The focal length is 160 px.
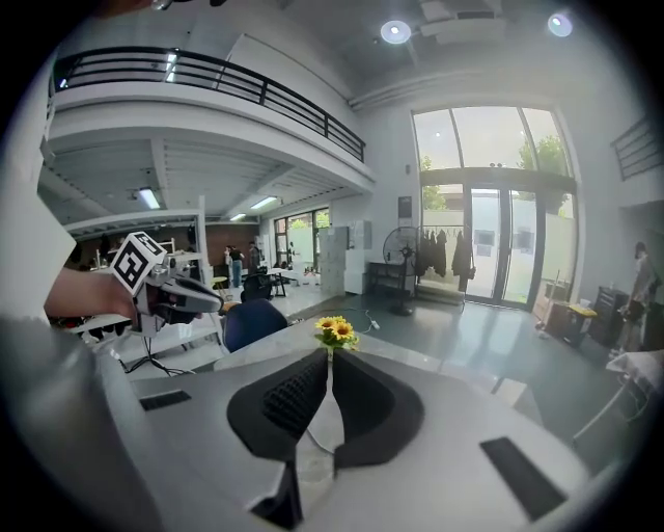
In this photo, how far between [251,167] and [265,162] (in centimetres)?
31.4

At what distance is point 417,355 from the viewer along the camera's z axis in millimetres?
592

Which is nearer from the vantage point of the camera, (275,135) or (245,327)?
(245,327)

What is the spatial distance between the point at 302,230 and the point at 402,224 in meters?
3.489

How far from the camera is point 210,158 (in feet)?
5.730

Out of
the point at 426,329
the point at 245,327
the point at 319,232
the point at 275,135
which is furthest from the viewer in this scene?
the point at 319,232

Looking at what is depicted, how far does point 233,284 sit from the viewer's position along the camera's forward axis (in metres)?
4.773

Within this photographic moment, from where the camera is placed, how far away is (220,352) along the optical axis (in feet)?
5.456

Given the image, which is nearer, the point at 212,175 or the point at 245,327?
the point at 245,327

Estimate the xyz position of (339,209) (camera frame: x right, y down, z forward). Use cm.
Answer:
(21.4, -169.7, 408.2)

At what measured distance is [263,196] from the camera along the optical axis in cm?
374.6

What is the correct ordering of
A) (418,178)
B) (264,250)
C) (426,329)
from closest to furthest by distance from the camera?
(426,329) < (418,178) < (264,250)

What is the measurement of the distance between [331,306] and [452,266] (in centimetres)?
260.8

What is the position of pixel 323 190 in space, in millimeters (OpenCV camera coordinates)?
(-242, -2222, 3996)

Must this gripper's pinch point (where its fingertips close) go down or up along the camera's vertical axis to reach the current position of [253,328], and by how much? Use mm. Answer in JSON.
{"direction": "down", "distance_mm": 349}

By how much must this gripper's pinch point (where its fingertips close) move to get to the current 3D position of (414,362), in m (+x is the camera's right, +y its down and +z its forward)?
(0.356, 0.330, 0.452)

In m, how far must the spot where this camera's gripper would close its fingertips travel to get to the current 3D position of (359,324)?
2.349

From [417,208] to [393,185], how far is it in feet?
2.473

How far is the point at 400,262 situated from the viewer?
126.20 inches

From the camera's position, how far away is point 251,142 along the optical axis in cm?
134.3

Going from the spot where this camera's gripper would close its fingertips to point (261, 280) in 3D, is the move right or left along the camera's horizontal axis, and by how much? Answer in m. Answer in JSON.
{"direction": "left", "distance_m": 0.850}

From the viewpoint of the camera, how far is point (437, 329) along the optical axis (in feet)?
6.464

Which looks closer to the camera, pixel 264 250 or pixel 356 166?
pixel 356 166

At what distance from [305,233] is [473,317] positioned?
5219 mm

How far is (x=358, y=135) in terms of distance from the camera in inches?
125.99

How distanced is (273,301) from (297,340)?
339.2 centimetres

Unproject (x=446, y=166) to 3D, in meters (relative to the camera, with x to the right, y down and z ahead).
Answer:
(2.448, -2.234, 2.503)
